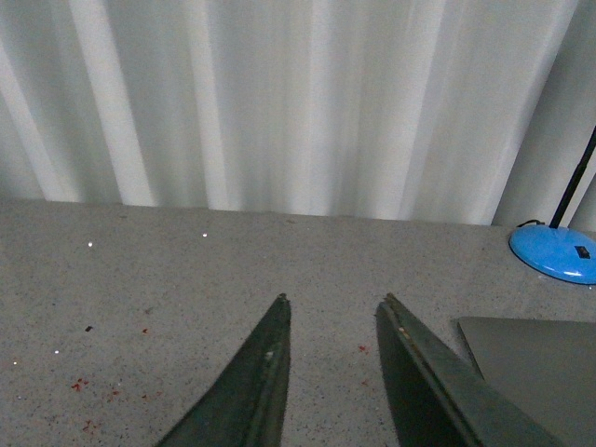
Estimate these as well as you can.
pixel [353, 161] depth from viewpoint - 0.61 meters
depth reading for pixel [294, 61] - 0.52 meters
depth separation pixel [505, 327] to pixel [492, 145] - 0.15 meters
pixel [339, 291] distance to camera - 0.47 meters
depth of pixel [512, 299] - 0.48 meters
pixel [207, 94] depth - 0.54 meters
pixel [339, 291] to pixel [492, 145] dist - 0.34 meters
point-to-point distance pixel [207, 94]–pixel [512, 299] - 0.50 meters
